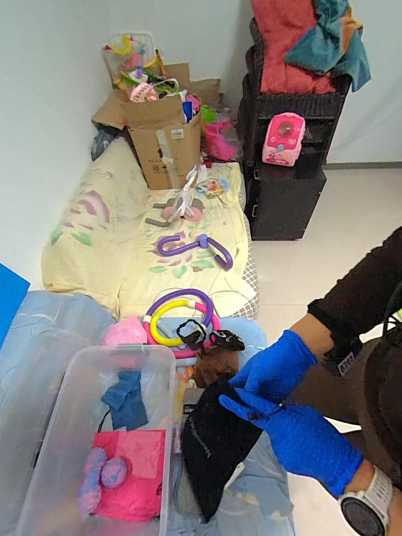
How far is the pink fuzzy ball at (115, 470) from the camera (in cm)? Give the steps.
Endpoints: (114, 457), (114, 488)
True size: about 9.5 cm
Size in the image = 488 - 457 = 31 px
Focal length: about 240 px
Depth = focal length * true size / size in the image = 240 * 9.5 / 31 = 73.5 cm
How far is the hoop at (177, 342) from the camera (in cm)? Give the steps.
Endpoints: (142, 323), (219, 323)
True size: about 33.2 cm
Size in the image = 219 - 142 = 77 px
Depth = focal length * true size / size in the image = 240 * 33.2 / 77 = 103.5 cm
